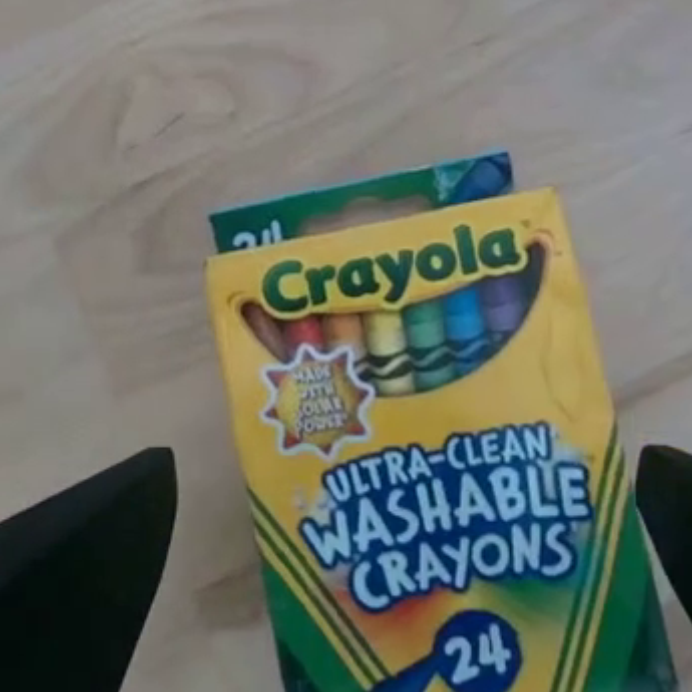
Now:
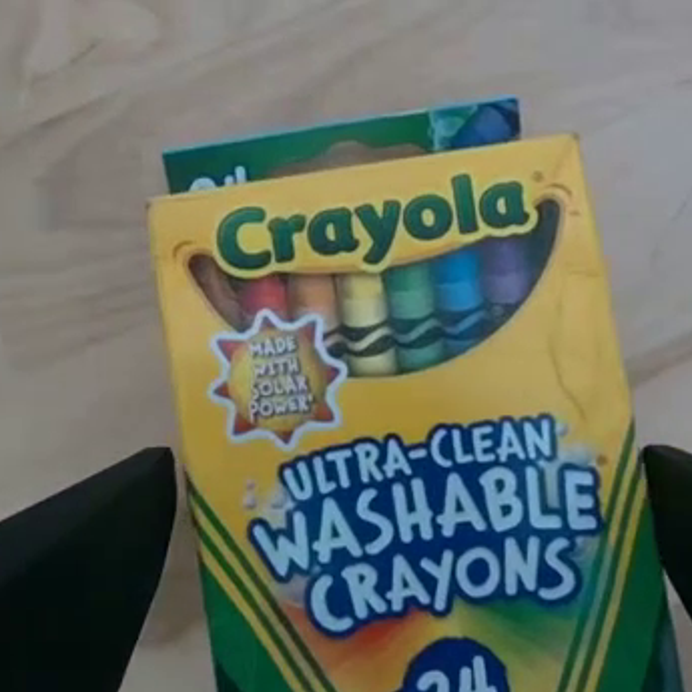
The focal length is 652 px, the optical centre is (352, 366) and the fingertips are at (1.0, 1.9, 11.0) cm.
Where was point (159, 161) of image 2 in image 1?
[208, 220]
